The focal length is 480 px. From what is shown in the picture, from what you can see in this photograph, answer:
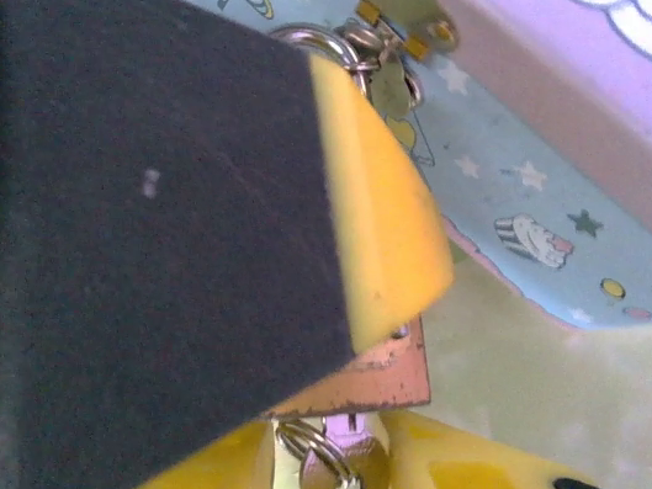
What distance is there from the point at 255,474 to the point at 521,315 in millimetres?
104

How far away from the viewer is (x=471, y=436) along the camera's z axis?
0.252ft

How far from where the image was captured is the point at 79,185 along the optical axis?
0.042 m

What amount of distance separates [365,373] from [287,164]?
39 mm

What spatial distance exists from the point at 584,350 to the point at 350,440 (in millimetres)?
97

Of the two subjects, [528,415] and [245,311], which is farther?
[528,415]

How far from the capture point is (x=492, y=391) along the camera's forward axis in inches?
5.59

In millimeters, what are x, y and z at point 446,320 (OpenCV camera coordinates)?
(36, 23, 145)

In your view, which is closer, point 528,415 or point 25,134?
point 25,134

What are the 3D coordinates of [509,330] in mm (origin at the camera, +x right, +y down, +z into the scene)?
(55, 26, 145)

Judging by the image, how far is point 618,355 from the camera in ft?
0.478

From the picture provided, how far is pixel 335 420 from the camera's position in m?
0.083

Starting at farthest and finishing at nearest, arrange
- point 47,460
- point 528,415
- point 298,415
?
point 528,415 → point 298,415 → point 47,460

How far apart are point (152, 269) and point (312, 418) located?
0.139 feet

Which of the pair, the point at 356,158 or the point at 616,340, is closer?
the point at 356,158

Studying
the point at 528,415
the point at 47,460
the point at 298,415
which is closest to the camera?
the point at 47,460

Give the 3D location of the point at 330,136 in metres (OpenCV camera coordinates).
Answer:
(0.001, -0.012, 0.054)

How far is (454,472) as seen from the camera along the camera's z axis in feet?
0.237

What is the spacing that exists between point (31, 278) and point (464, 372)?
0.418 ft

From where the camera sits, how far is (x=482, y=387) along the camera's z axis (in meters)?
0.142

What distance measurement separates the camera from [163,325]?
0.136ft

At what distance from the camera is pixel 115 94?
4.6cm

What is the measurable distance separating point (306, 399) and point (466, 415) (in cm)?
8.6
